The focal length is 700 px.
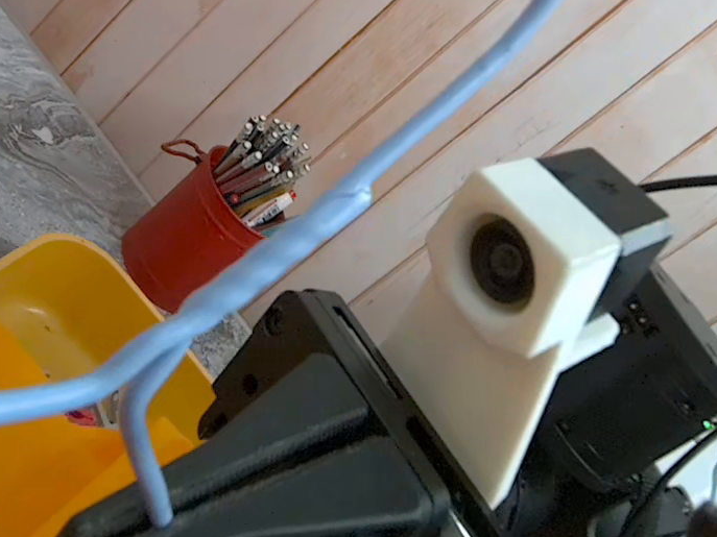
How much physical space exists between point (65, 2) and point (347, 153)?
34.1 centimetres

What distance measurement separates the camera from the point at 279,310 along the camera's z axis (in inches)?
8.21

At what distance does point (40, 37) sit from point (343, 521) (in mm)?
723

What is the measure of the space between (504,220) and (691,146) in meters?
0.595

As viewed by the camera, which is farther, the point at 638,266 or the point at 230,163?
the point at 230,163

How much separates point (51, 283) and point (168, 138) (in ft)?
0.982

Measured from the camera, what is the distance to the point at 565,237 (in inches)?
5.78

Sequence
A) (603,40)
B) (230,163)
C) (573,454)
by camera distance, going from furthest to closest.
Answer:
1. (603,40)
2. (230,163)
3. (573,454)

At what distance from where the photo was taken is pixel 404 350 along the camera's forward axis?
205 mm

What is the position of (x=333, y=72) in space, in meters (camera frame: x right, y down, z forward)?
(-0.027, -0.189, 0.698)

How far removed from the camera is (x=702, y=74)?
643 mm

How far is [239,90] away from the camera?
0.718 m

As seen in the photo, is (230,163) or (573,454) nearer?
(573,454)

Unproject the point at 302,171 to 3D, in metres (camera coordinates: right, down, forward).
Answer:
(-0.046, -0.074, 0.556)

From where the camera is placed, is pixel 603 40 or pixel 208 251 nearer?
pixel 208 251

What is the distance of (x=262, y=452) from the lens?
16.3cm

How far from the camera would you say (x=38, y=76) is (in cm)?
63.8

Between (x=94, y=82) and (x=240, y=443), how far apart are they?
67.3 cm

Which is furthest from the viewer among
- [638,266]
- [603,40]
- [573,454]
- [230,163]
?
[603,40]

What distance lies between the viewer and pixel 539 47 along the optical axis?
66.0cm

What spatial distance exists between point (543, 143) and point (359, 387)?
0.550 meters

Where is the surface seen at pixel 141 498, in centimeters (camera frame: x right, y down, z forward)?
(-4.1, 4.0, 14.0)

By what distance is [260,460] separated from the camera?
16.2 cm
